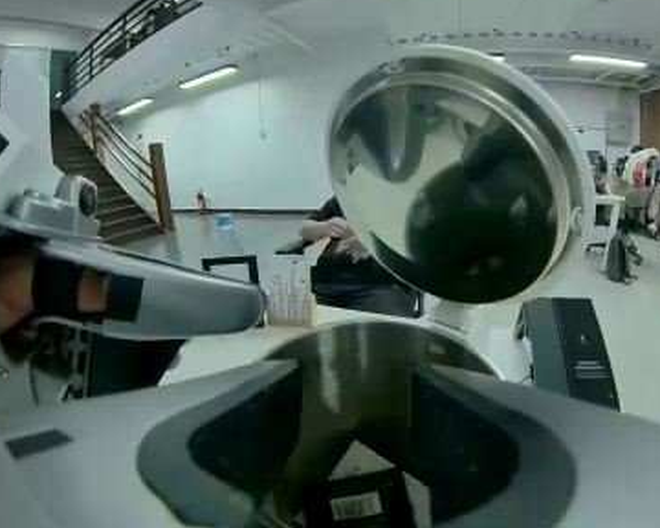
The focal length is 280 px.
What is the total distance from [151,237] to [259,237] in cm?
165.4

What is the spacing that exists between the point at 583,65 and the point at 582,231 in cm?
555.0

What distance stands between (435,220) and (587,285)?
2890 millimetres

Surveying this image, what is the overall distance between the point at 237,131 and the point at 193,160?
121.1 cm

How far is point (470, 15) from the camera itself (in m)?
2.388

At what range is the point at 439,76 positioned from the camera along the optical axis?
77mm

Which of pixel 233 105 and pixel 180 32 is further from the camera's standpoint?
pixel 233 105

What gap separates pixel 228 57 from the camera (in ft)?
11.893

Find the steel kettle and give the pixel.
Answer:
[327,352]

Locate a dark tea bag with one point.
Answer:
[358,506]

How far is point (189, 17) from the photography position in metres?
2.494

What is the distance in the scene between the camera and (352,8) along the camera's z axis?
2.446m

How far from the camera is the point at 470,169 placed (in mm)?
96

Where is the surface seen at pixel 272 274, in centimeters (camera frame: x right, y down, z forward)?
(-11.9, 2.1, 57.2)

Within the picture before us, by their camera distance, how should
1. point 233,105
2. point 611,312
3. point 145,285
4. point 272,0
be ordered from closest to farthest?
point 145,285
point 611,312
point 272,0
point 233,105

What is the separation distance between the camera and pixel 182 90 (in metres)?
4.366

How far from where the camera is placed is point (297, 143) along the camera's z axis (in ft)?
12.847

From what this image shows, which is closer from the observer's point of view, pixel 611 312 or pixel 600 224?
pixel 611 312

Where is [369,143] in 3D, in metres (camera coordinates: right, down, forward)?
(0.018, -0.056, 0.122)
